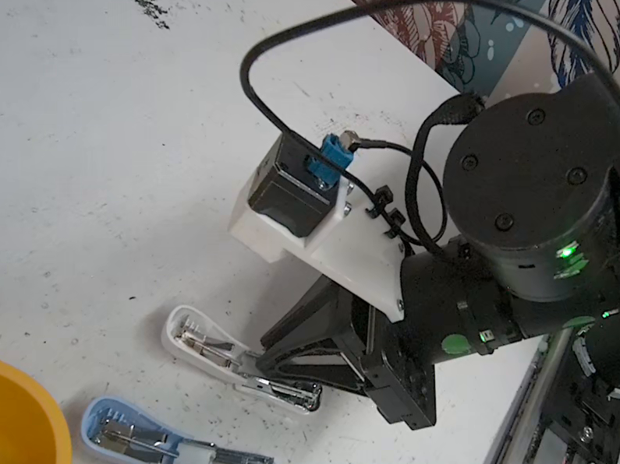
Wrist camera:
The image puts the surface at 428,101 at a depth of 65 cm.
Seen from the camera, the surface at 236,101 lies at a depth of 53 cm.
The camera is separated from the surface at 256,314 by 38 cm.
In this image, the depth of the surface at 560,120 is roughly 18 cm.
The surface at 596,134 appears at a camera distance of 17 cm.
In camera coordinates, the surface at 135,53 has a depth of 52 cm.
